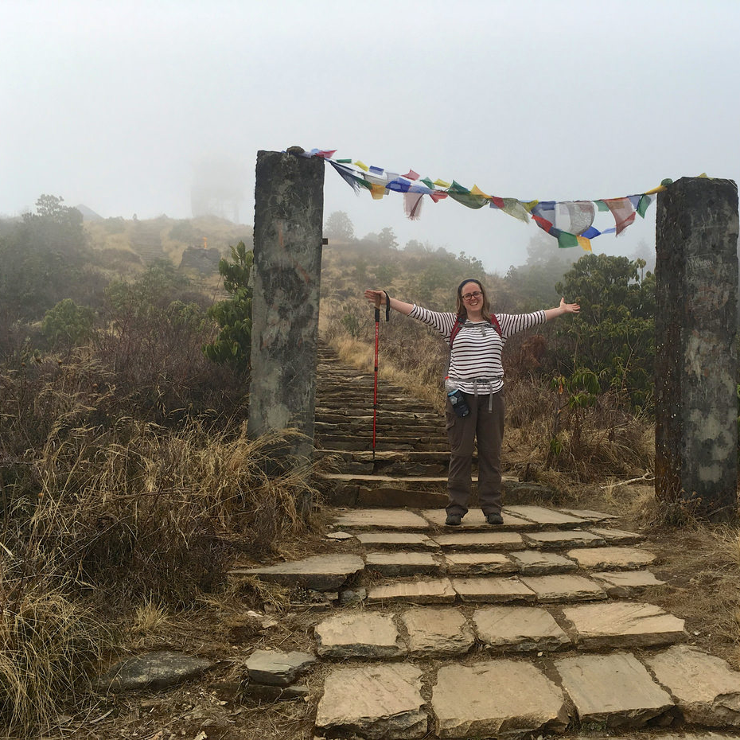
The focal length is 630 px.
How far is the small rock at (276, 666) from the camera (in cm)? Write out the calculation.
Edges: (246, 660), (313, 664)
Real span ≈ 28.2 cm
Span in the image = √((313 − 246)² + (664 − 660)²) = 67 px
Depth = focal length × real span / span in the image = 630 × 28.2 / 67 = 265.2 cm
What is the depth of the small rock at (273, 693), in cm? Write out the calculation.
Edges: (245, 691), (308, 693)
Real span ≈ 25.5 cm
Span in the image = √((308 − 245)² + (693 − 691)²) = 63 px
Depth = focal length × real span / span in the image = 630 × 25.5 / 63 = 255.0 cm
